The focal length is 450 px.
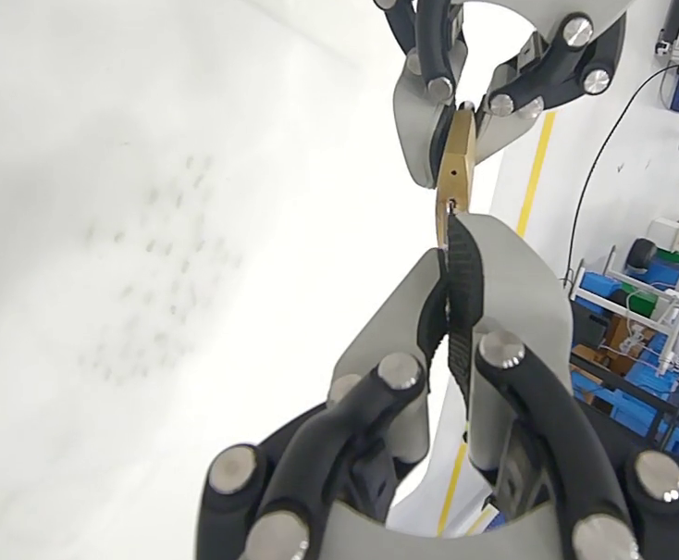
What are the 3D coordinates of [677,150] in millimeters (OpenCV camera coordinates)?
(3185, -1218, 3535)

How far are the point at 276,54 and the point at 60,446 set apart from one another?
0.271 meters

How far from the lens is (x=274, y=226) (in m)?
0.320

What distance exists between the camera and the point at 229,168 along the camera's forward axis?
0.924ft

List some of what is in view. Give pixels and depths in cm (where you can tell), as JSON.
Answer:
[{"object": "lock", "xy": [457, 162], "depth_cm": 14.3}, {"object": "key", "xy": [454, 205]}]

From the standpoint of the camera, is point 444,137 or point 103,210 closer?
point 444,137

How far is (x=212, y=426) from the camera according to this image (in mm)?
366

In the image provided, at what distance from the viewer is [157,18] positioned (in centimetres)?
22.5

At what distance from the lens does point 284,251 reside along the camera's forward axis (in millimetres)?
334

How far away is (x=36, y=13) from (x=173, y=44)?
5.9 centimetres

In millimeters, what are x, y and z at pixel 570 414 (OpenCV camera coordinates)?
(40, 23, 71)

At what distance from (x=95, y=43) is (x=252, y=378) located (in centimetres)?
24.7

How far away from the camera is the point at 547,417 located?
0.236 feet

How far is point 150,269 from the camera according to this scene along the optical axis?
28.1 centimetres

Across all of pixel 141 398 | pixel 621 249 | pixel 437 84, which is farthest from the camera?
pixel 621 249

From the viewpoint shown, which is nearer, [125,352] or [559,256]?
[125,352]

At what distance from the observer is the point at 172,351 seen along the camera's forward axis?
0.314 m

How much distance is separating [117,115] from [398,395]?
22.0cm
